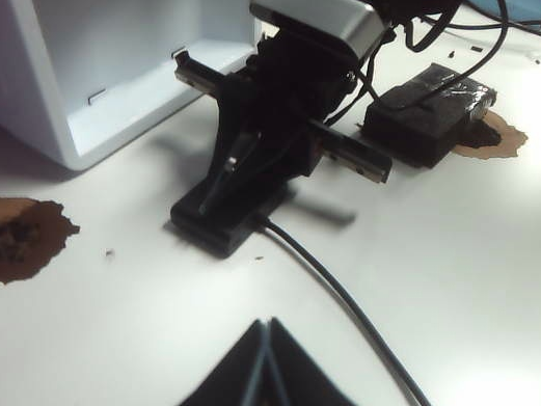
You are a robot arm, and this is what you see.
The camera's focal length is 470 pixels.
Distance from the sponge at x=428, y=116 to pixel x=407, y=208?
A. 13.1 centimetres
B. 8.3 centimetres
B.
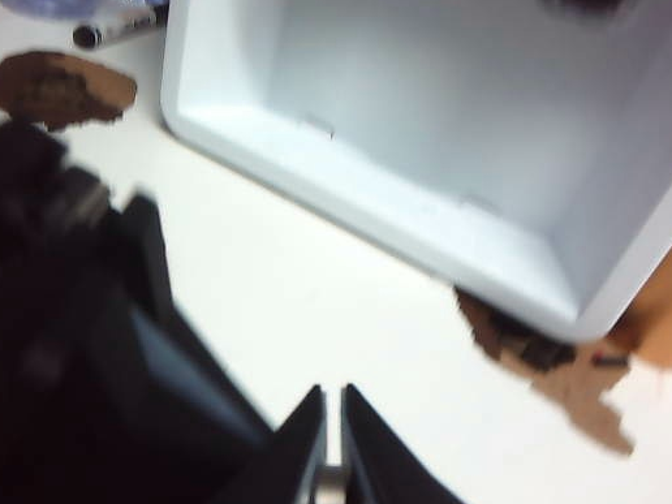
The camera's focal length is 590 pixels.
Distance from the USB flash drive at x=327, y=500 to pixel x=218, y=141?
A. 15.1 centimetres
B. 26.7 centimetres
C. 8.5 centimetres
B.
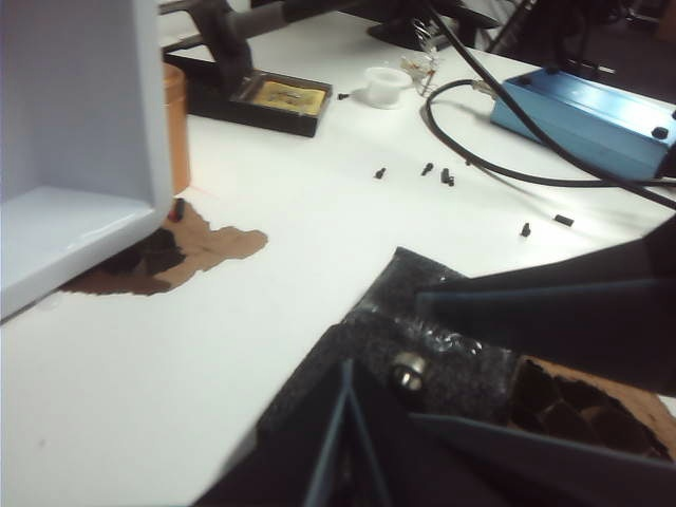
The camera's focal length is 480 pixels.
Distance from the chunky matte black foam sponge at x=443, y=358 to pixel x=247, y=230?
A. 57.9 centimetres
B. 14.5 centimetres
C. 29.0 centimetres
B.
